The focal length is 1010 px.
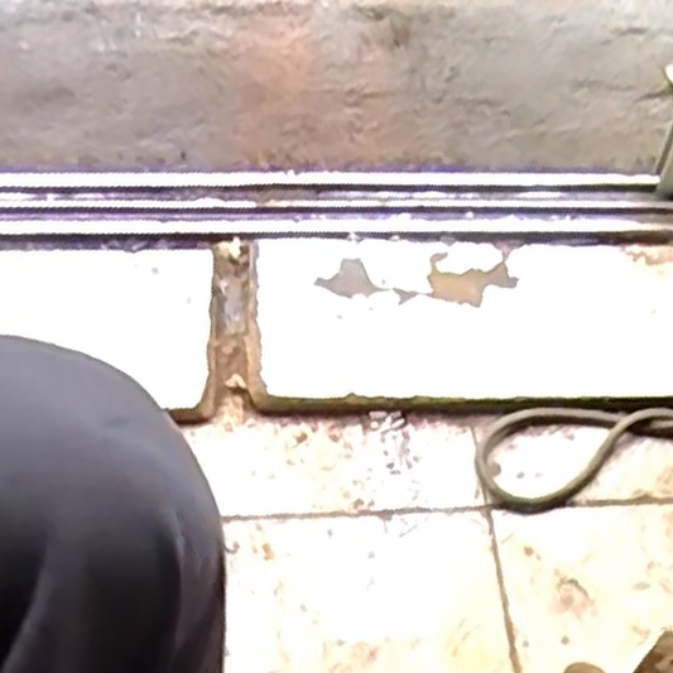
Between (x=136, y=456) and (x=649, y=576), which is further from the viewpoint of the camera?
(x=649, y=576)

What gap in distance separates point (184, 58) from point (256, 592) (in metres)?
0.59

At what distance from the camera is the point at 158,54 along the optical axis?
1097 mm

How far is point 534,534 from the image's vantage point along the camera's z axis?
82.5cm

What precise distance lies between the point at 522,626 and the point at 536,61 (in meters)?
0.65

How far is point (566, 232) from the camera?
3.364 feet

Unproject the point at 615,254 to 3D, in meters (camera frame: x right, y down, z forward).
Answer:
(0.283, -0.083, 1.016)

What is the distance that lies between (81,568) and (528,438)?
0.67 m

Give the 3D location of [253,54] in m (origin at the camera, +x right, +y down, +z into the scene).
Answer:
(-0.088, -0.299, 1.094)

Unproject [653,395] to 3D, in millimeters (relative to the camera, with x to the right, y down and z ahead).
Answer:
(290, 54, 909)

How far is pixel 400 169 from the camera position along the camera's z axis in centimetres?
108.1

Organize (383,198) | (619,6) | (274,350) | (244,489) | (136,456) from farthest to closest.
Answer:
(619,6) > (383,198) > (274,350) > (244,489) > (136,456)

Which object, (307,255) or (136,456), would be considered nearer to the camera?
(136,456)

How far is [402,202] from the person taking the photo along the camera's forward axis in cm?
103.5

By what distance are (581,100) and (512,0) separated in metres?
0.14

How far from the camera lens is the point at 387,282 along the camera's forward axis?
0.98 m

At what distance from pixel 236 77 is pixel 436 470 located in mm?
491

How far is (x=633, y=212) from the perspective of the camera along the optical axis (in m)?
1.05

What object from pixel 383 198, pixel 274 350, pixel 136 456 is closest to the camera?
pixel 136 456

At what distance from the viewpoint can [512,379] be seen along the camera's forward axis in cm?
92.1

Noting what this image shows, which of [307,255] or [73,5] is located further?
[73,5]

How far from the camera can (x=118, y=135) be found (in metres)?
1.07

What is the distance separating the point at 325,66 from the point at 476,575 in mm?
586
